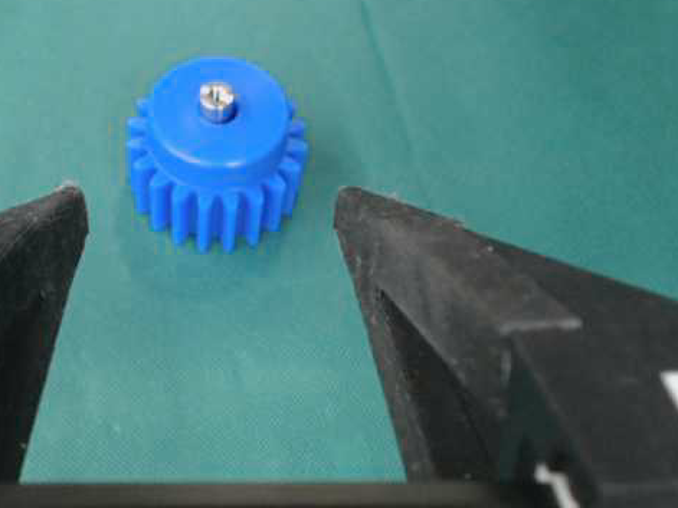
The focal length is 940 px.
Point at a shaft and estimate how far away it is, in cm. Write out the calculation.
Pixel: (216, 100)
Edge pixels: (218, 82), (218, 123)
Apparent size = 123 - 82 = 41 px
Physical size ≈ 1.5 cm
Depth = focal length * physical size / apparent size = 940 * 1.5 / 41 = 34.4 cm
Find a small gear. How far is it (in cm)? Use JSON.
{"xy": [216, 157], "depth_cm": 31.2}
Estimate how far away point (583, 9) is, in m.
0.419
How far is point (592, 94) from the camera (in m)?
0.391
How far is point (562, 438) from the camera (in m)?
0.074
